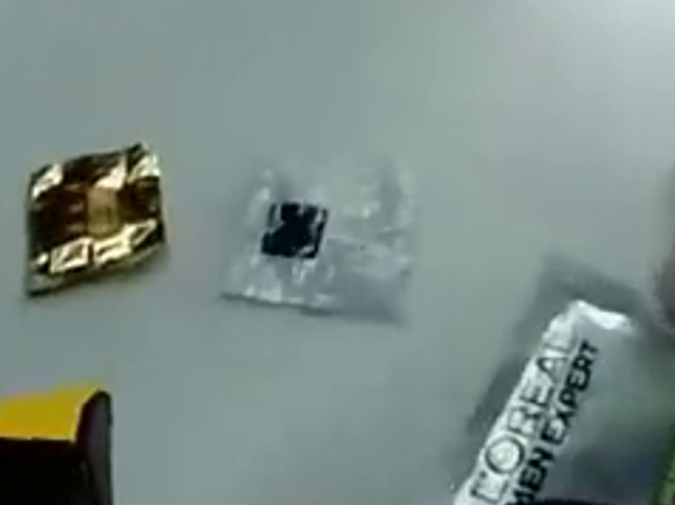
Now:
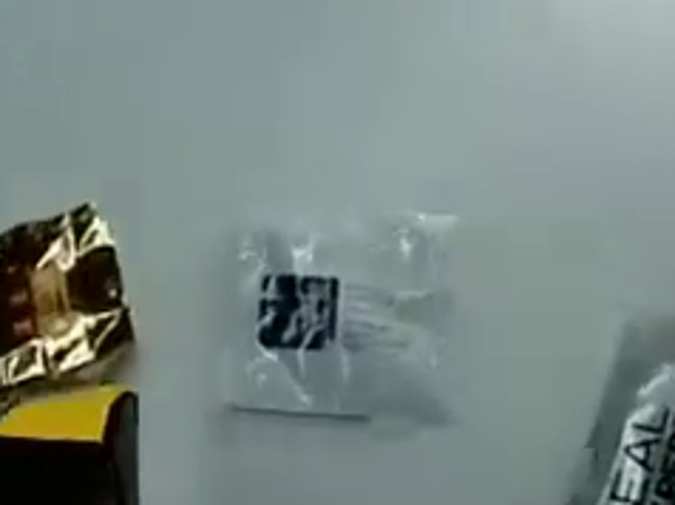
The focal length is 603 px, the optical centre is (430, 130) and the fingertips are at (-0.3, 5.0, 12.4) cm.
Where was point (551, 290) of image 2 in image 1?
[492, 234]
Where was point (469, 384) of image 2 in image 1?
[417, 295]
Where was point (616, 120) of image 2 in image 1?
[570, 116]
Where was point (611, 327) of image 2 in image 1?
[533, 266]
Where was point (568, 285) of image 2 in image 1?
[506, 232]
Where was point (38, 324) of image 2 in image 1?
[88, 227]
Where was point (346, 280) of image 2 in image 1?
[335, 211]
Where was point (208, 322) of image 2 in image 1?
[227, 233]
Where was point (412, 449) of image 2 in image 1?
[368, 338]
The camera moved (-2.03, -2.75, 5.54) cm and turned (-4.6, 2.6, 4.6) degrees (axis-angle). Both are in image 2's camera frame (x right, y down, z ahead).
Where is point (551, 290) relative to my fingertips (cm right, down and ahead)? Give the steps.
Same point in image 1: (492, 234)
Lens distortion: small
With the camera's turn undone = (492, 234) rotated by (4.6, -2.6, -4.6) degrees = (470, 180)
Shift in y = 180 - 290 = -110 px
Pixels from centre = 180 - 130 = 50 px
Depth = (focal length * move down - pixels from centre * move ahead) / shift = (603 * (-2.75) - 50 * 5.54) / (-110) = (-1658.25 - 277) / (-110) = -1935.25 / (-110) = 17.6 cm
Right of the camera ≈ 3.7 cm
Down from the camera ≈ 4.9 cm
Offset = (right, down, depth) - fingertips = (3.7, 4.9, 17.6) - (-0.3, 5.0, 12.4) = (4.0, -0.1, 5.2) cm
Between the fingers? no
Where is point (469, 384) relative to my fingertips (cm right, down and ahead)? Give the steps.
Same point in image 1: (417, 295)
Lens distortion: too large to triangulate
Depth ≈ 15.5 cm
Right of the camera ≈ 1.1 cm
Down from the camera ≈ 7.0 cm
Offset = (right, down, depth) - fingertips = (1.1, 7.0, 15.5) - (-0.3, 5.0, 12.4) = (1.4, 2.0, 3.1) cm
Between the fingers? no
